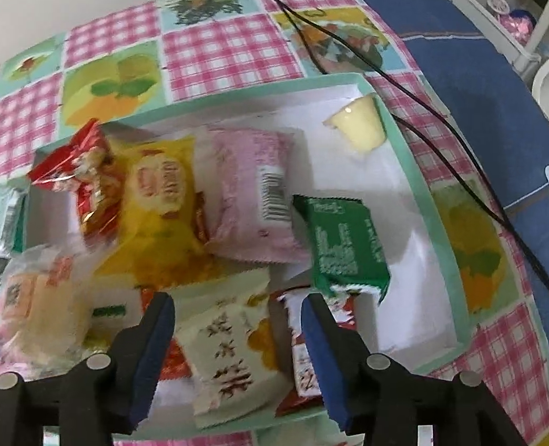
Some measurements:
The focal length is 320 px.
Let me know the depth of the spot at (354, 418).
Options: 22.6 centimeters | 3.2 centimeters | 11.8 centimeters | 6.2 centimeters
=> 6.2 centimeters
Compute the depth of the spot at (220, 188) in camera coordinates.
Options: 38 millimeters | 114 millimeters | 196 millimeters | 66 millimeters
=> 196 millimeters
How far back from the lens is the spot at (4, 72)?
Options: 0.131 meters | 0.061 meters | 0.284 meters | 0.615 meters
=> 0.284 meters
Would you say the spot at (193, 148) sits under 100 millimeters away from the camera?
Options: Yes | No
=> No
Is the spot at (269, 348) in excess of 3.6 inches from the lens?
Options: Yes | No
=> Yes
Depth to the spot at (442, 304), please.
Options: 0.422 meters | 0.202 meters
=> 0.202 meters
